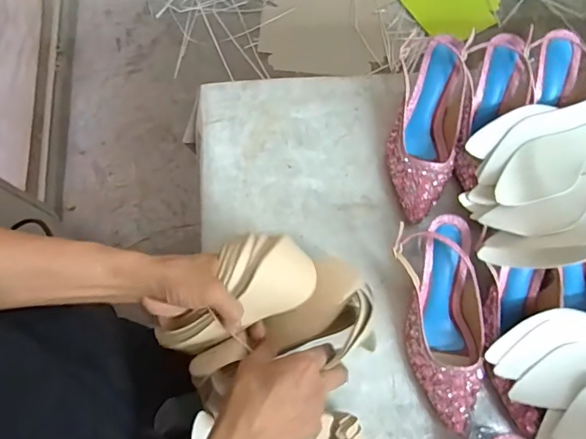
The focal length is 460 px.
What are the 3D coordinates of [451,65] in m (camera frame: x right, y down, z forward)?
(0.202, -0.197, 0.591)

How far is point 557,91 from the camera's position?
0.592 meters

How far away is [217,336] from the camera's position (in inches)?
18.29

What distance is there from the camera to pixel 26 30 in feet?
4.662

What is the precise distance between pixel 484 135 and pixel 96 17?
134.6 cm

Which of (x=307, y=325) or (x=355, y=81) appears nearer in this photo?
(x=307, y=325)

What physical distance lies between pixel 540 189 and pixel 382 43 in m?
1.047

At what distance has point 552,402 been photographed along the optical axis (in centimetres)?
48.3

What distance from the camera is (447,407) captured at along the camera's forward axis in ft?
1.691

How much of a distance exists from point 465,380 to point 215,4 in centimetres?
137.3

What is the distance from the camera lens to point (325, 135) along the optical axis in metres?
0.633

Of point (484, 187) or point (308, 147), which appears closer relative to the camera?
point (484, 187)

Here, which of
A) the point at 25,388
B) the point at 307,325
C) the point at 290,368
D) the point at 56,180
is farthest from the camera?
the point at 56,180

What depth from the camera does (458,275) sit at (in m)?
0.534

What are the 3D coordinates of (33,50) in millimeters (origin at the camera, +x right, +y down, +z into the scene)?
(-789, -515, 1405)

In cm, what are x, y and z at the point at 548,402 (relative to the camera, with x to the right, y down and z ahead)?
(26.7, 19.1, 48.3)

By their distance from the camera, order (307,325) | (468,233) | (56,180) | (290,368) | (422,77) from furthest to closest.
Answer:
(56,180) → (422,77) → (468,233) → (307,325) → (290,368)

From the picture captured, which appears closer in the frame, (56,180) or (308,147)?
(308,147)

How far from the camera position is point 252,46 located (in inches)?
57.19

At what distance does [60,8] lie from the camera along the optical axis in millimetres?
1439

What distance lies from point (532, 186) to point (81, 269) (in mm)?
488

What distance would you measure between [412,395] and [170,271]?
32.6cm

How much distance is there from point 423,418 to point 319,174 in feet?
1.064
